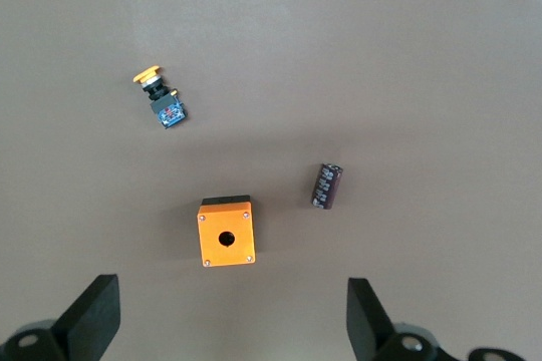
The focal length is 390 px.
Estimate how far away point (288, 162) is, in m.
0.568
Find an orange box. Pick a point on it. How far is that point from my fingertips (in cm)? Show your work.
Where the fingertips would meet: at (236, 287), depth ~ 16.4 cm
Orange box: at (225, 217), depth ~ 51.9 cm
Forward = object depth - fingertip depth = 51.9 - 16.4 = 35.5 cm
Right of the fingertips ~ -3.9 cm
Down from the fingertips ~ 3.5 cm
Distance = sqrt(forward**2 + right**2 + down**2) = sqrt(35.5**2 + (-3.9)**2 + 3.5**2) = 35.9 cm
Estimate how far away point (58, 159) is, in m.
0.553
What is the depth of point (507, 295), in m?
0.628
